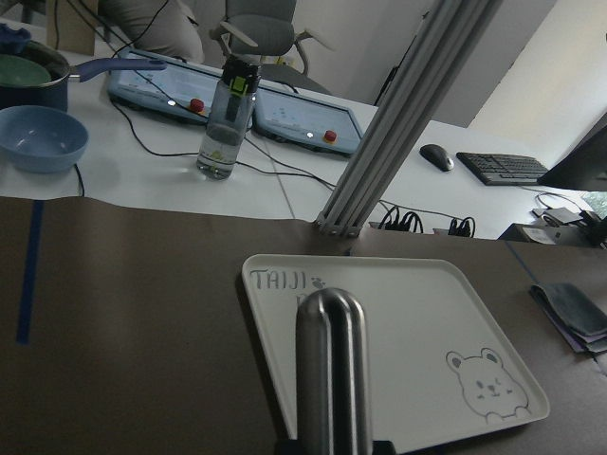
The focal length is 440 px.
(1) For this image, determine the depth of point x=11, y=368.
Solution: Around 37.0 cm.
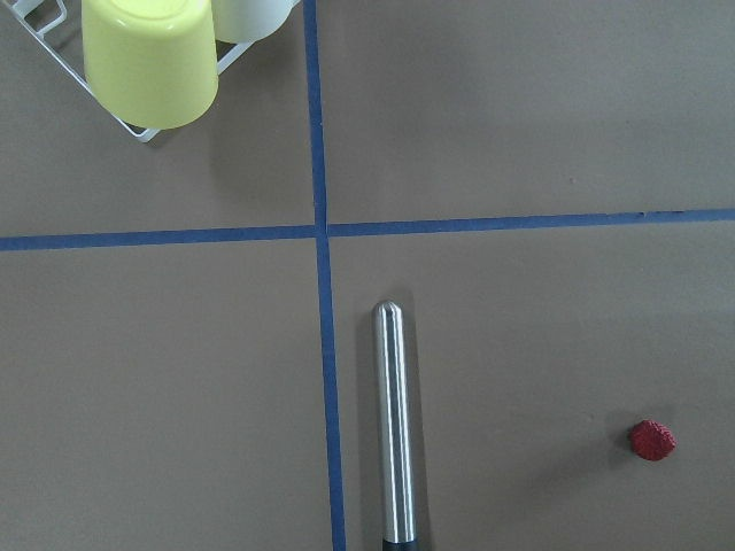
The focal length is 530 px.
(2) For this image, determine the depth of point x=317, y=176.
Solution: Around 41.2 cm.
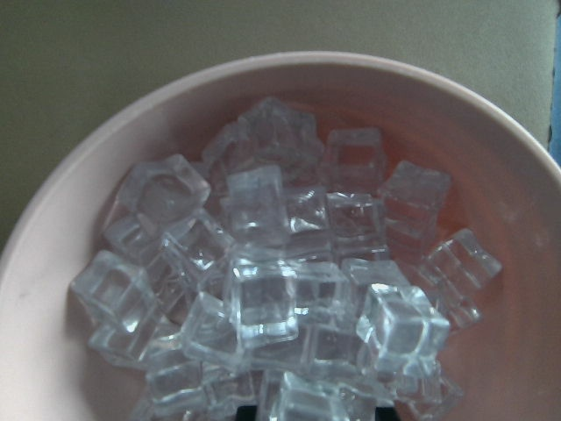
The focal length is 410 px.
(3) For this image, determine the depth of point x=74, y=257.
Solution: Around 14.9 cm.
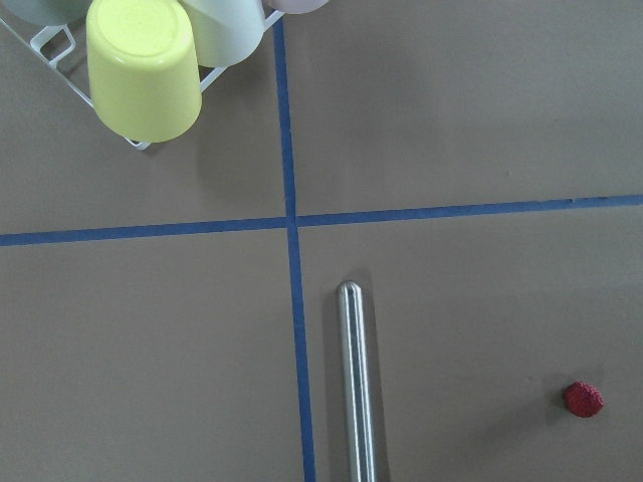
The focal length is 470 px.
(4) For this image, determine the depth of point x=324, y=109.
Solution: Around 42.9 cm.
